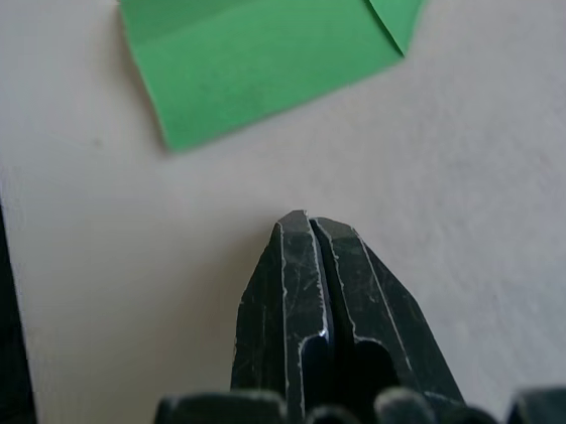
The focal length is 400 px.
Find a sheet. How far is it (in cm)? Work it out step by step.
Position in the image: (264, 32)
Endpoints: (129, 45), (408, 45)
Size in the image = 408 - 129 = 279 px
Real size ≈ 8.8 cm
Depth = focal length · real size / size in the image = 400 · 8.8 / 279 = 12.6 cm
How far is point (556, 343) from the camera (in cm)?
8.9
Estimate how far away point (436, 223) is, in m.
0.104
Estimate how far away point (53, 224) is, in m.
0.117
